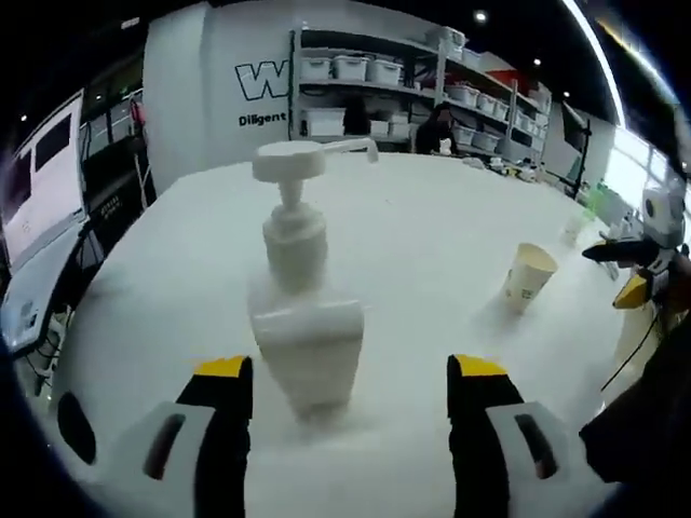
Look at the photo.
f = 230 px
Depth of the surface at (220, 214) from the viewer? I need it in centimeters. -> 46.7
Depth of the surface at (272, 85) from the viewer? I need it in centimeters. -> 194.0
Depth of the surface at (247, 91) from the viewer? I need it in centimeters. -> 185.5
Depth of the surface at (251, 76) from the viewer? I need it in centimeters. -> 175.9
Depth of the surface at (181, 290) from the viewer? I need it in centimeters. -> 26.8
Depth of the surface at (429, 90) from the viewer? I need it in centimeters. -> 216.6
